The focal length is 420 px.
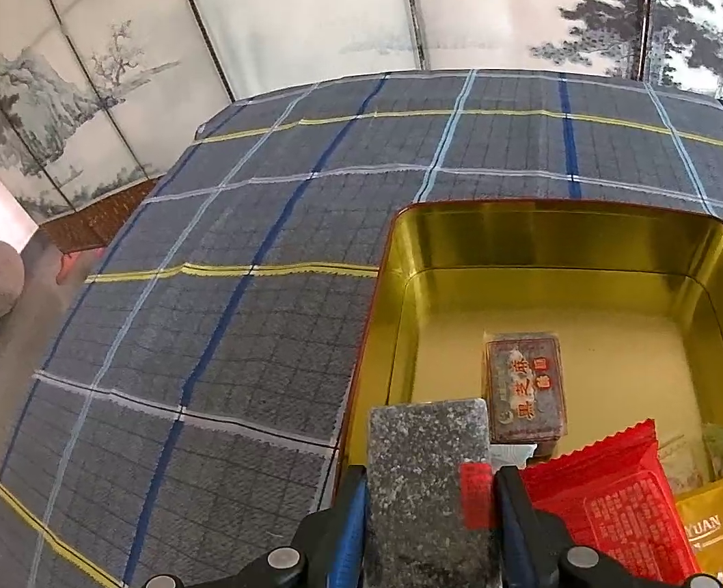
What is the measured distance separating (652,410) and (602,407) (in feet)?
0.085

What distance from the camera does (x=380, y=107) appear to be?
416mm

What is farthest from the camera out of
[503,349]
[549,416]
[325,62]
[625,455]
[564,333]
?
[325,62]

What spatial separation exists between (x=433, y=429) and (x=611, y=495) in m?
0.056

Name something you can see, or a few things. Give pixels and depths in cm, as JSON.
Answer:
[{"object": "red packet", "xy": [611, 507], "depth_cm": 9.1}, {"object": "gold packet", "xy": [717, 535], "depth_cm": 8.0}, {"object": "small brown packet", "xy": [525, 388], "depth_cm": 15.3}, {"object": "dark speckled snack bar", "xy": [427, 522], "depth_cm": 9.0}, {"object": "open gold-lined tin", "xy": [571, 234], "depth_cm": 19.4}]

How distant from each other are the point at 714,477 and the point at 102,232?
199.6 cm

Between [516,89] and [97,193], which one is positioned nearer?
[516,89]

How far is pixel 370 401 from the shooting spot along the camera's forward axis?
15.5cm

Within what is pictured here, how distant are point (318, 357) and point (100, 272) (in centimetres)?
29.0

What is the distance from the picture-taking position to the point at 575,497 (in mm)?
98

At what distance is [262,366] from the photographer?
228mm

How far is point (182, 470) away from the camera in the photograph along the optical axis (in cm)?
19.9

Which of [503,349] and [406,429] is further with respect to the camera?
[503,349]

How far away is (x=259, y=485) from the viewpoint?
7.16 inches

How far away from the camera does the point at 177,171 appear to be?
456mm

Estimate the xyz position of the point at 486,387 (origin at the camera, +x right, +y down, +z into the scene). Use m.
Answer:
(0.050, 0.037, 0.162)

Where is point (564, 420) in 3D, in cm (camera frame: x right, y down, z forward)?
(7.6, 4.6, 14.0)

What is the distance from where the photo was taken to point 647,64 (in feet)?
2.178
